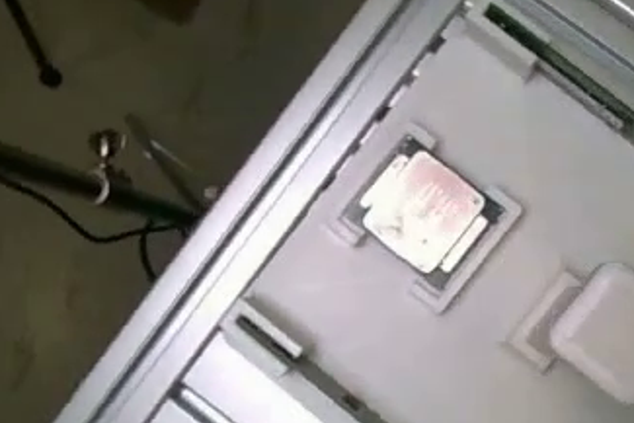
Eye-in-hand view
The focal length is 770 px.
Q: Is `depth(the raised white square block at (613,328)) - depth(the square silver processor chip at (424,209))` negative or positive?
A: negative
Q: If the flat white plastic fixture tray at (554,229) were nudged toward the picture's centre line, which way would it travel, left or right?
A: left
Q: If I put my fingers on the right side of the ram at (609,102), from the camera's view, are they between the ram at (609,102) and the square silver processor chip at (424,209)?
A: no
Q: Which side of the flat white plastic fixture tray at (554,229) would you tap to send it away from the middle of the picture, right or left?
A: left
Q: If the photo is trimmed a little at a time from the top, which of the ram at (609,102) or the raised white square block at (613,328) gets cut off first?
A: the ram
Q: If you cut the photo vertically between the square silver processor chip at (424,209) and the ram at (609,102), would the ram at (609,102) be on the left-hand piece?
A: no
